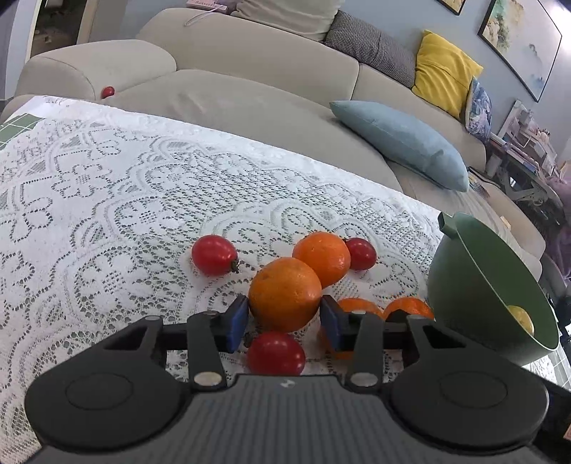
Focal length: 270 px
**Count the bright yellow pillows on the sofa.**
One

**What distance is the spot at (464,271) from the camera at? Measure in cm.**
Roughly 18.4 cm

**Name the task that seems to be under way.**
Picking up fruit from the table

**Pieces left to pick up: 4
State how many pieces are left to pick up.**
There are 4 pieces left to pick up.

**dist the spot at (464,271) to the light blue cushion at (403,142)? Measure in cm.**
Roughly 55.8 cm

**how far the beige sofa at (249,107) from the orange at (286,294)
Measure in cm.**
Roughly 51.8 cm

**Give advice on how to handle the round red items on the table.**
Grip gently to avoid squashing them

